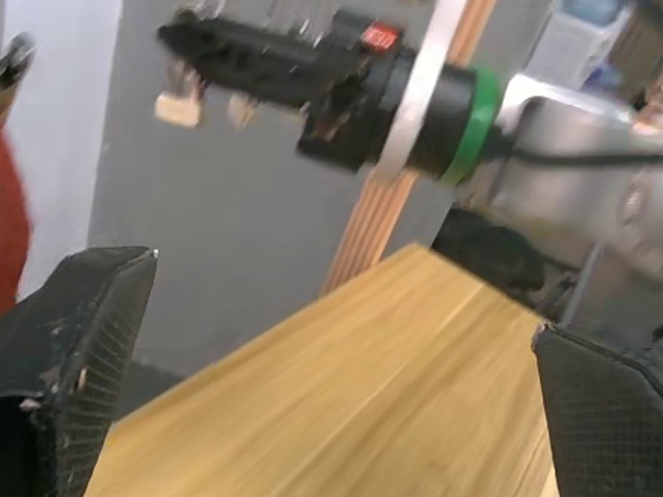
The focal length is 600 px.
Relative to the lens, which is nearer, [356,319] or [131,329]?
[131,329]

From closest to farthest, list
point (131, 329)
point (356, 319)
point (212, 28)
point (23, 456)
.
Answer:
point (23, 456) → point (131, 329) → point (212, 28) → point (356, 319)

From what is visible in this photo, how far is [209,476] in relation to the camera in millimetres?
371

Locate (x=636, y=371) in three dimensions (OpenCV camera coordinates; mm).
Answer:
(41, 17, 81)

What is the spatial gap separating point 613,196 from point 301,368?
11.73 inches

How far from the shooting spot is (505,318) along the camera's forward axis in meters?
0.594

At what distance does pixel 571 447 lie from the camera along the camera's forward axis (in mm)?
93

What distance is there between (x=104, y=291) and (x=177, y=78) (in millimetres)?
188

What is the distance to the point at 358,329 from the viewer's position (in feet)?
1.775

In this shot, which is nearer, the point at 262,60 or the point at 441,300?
the point at 262,60

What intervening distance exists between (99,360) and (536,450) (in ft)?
1.392

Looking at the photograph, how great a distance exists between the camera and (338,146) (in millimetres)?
240

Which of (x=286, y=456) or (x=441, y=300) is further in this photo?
(x=441, y=300)

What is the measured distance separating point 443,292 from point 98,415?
57.2 cm

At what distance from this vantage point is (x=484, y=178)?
24.6 cm

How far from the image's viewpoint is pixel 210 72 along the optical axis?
233 millimetres

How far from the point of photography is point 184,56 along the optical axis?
0.759 ft

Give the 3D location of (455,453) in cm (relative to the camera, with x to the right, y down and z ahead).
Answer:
(8.8, 14.5, 41.9)

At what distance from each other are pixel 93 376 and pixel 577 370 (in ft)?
0.237

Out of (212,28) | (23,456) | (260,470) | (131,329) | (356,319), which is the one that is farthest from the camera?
(356,319)

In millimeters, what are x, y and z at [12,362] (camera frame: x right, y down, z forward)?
(-34, 12, 63)

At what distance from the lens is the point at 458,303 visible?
1.996 ft

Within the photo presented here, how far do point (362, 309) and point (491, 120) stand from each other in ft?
1.166
